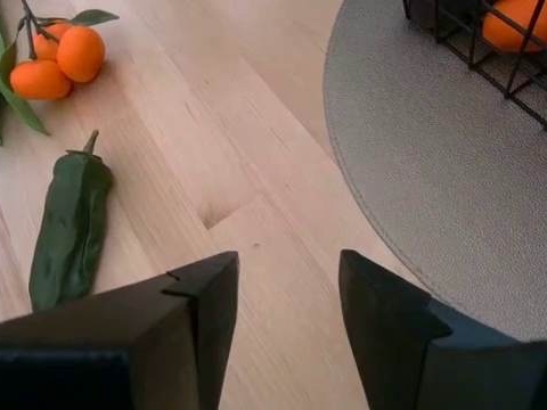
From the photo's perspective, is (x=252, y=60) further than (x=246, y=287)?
Yes

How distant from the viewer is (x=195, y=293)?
0.233 feet

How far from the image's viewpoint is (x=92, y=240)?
0.857ft

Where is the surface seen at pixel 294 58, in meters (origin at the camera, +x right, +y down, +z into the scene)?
(0.016, -0.111, 0.283)

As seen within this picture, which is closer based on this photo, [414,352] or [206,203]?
[414,352]

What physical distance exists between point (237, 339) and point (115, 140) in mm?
185

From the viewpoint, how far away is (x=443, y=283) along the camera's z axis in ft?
0.70

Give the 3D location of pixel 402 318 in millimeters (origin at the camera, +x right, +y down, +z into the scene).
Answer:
(26, 23, 76)

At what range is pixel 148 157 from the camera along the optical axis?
11.21 inches

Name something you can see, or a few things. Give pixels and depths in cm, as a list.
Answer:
- grey mat [439,195]: 22.8 cm

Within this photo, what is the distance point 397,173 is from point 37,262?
249mm

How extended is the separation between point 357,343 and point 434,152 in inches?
6.96

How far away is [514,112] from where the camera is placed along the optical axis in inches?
9.21

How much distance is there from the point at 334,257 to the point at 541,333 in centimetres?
11.1

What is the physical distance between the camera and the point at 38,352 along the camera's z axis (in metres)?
0.03

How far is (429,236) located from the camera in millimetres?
222

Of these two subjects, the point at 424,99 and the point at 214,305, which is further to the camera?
the point at 424,99

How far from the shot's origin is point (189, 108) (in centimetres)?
29.1
